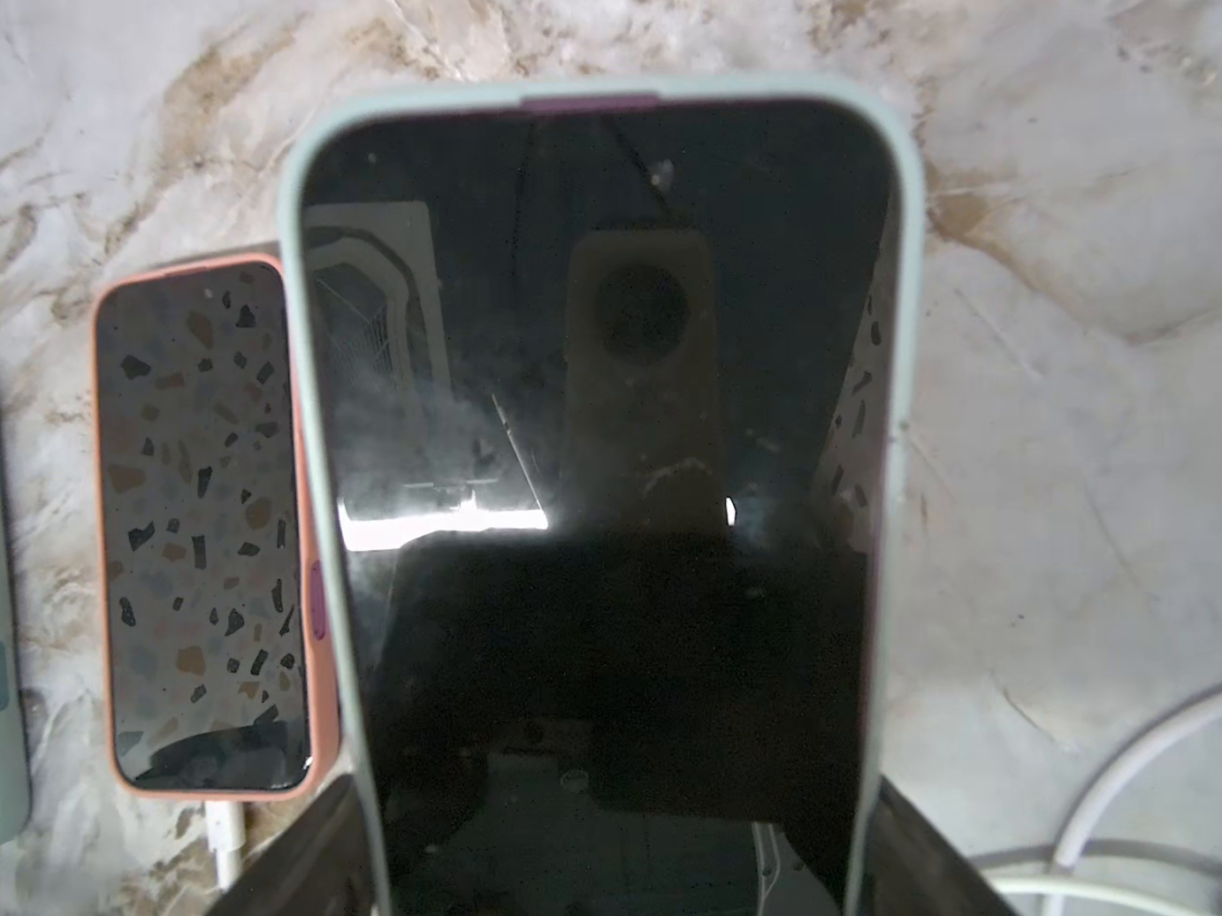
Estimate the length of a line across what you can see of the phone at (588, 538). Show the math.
Physical size ~ 7.3 cm
Endpoints: (322, 540), (890, 537)
Size in the image = sqrt((890 - 322)**2 + (540 - 537)**2) = 568 px
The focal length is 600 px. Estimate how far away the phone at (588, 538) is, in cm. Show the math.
Depth = focal length * physical size / size in the image = 600 * 7.3 / 568 = 7.7 cm
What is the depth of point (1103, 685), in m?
0.146
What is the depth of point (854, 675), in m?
0.079
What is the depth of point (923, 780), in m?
0.152
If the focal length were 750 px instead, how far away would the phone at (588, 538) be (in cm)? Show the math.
Depth = focal length * physical size / size in the image = 750 * 7.3 / 568 = 9.6 cm
